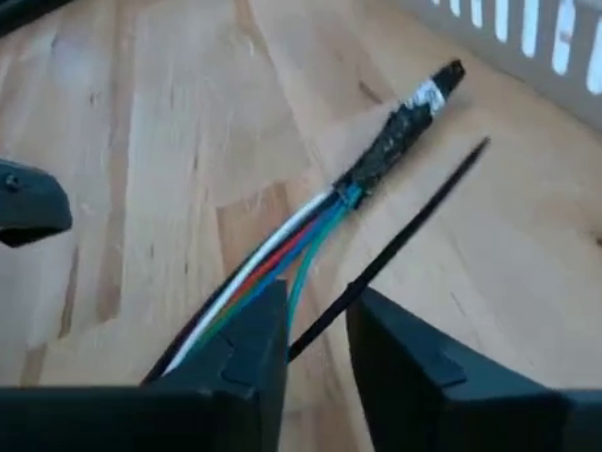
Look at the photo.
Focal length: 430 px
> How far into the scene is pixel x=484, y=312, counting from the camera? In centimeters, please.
12.1cm
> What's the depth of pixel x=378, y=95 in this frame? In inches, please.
7.6in
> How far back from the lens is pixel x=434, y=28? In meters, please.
0.209m
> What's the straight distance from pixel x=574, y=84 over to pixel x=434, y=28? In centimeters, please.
8.2cm
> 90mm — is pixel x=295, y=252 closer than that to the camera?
no
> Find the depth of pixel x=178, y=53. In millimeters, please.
285mm
